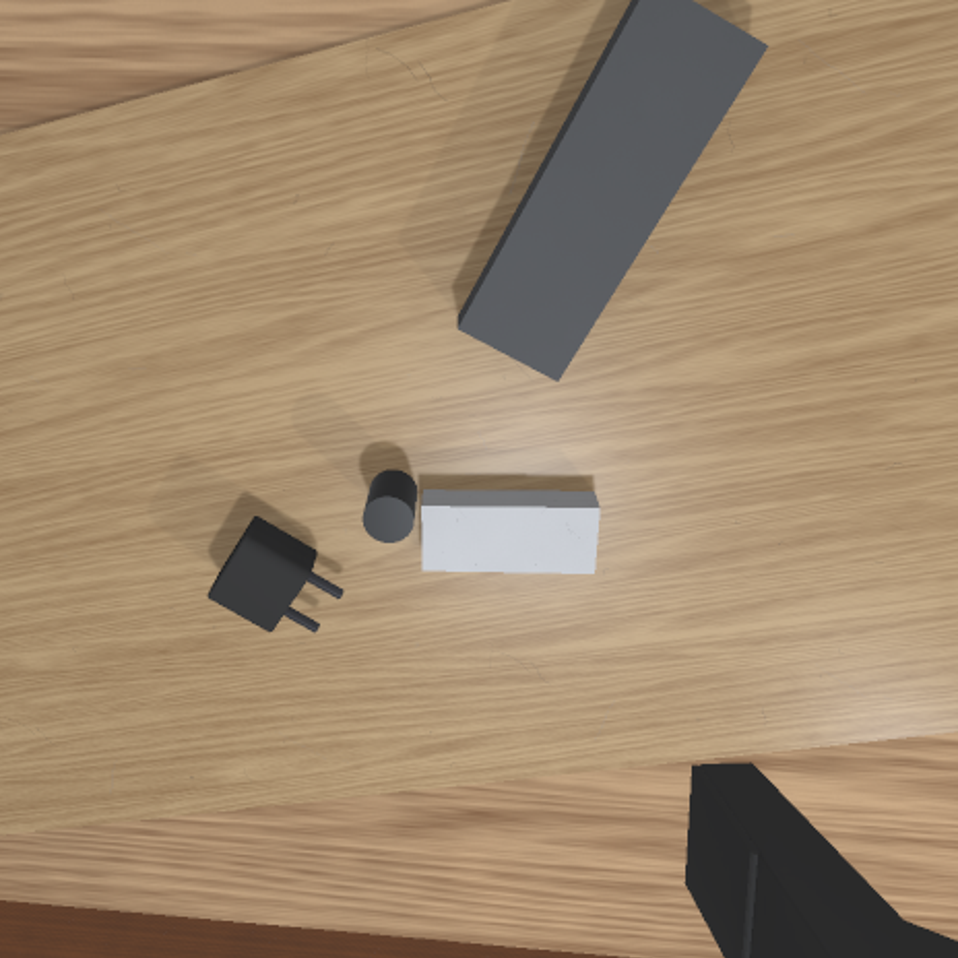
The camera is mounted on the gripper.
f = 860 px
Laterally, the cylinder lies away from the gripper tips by 0.014 m right.
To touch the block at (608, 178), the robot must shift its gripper 0.078 m right, 0.090 m up and 0.191 m forward.
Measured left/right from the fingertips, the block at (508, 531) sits 0.057 m right.
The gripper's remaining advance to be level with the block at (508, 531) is 0.222 m.
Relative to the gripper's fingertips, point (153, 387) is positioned 0.074 m left, 0.022 m up and 0.240 m forward.
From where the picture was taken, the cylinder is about 0.304 m away.
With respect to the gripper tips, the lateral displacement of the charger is 0.032 m left.
